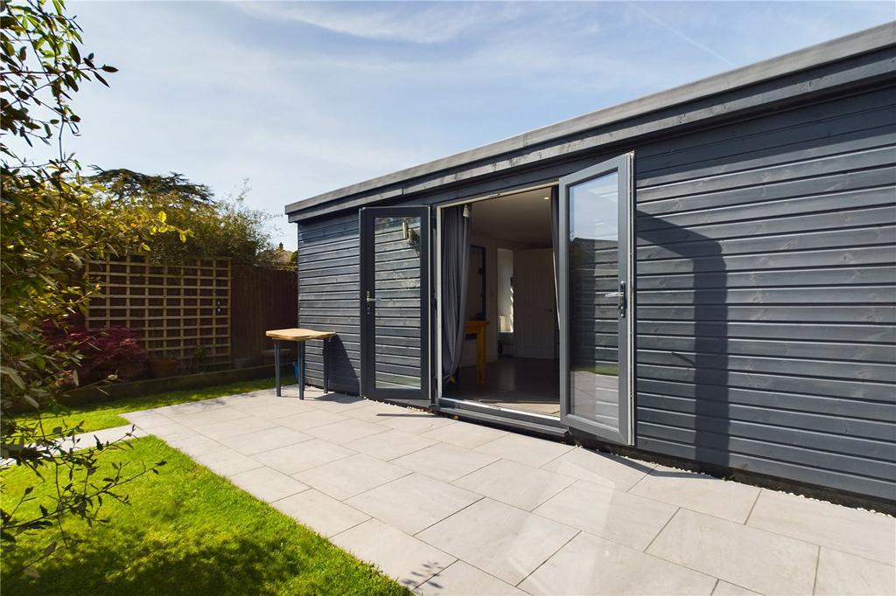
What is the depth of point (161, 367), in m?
6.04
